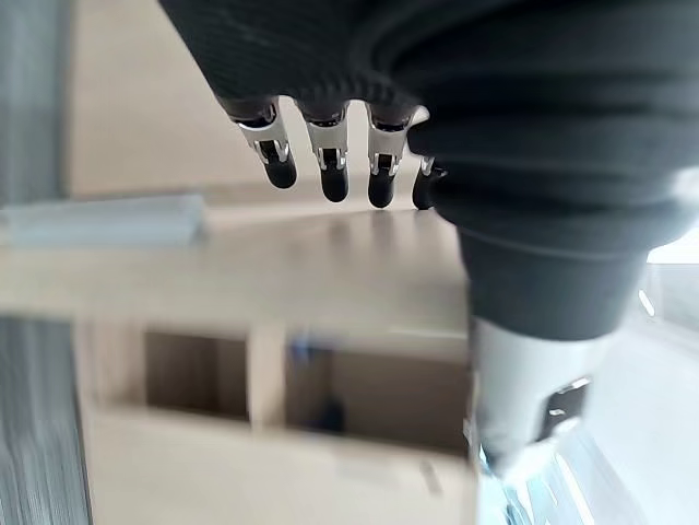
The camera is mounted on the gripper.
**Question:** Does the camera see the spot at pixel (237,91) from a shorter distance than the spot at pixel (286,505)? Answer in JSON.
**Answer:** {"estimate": true}

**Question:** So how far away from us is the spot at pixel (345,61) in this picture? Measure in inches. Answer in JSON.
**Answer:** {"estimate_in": 2.4}

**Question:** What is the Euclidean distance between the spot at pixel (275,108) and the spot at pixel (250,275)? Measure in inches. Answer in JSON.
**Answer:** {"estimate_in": 3.1}

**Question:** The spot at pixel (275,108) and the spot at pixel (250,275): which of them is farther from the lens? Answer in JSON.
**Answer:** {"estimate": "spot at pixel (250,275)"}

